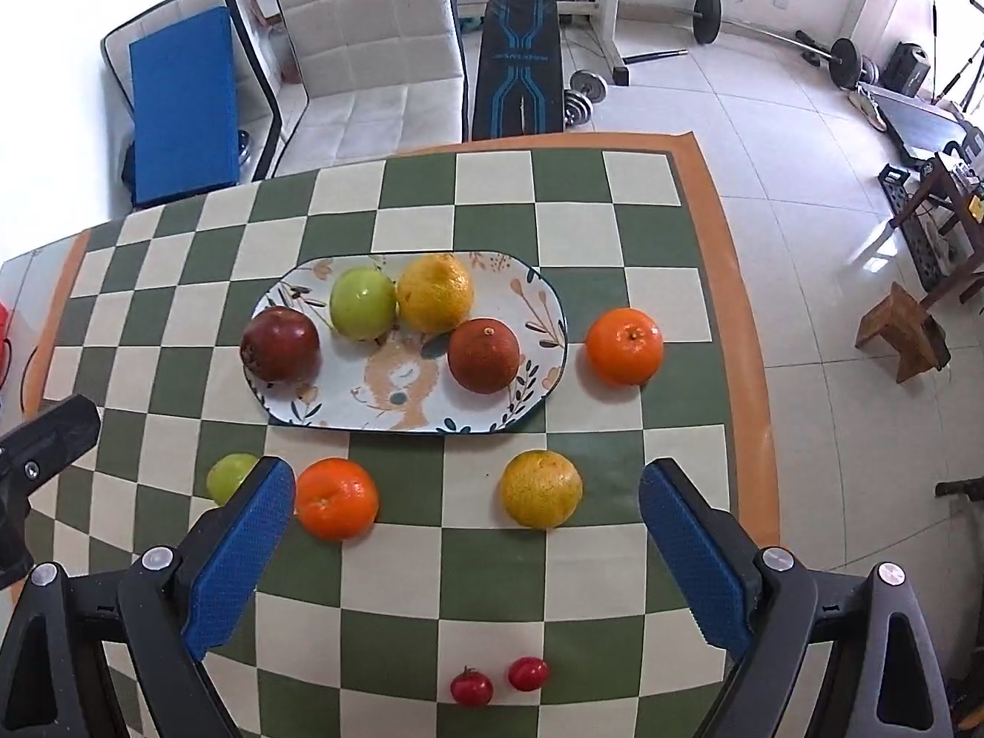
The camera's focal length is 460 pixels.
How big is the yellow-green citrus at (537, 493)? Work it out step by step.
Actual span: about 5.5 cm
Edges: (522, 526), (558, 453)
Apparent span = sqrt((558 - 522)^2 + (526 - 453)^2) = 81 px
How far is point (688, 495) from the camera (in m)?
0.090
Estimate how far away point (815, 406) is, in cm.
97.8
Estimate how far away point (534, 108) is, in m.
1.299
